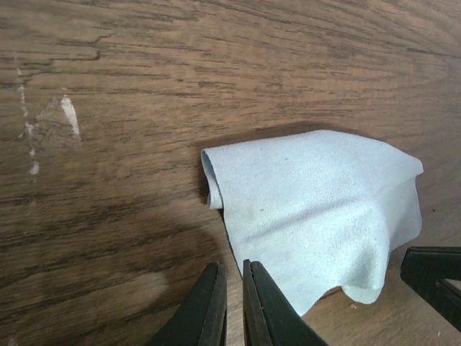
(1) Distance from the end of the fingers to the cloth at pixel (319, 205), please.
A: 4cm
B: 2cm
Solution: A
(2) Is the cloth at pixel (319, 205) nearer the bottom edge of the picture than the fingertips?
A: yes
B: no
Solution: B
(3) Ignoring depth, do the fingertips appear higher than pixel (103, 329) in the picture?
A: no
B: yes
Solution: B
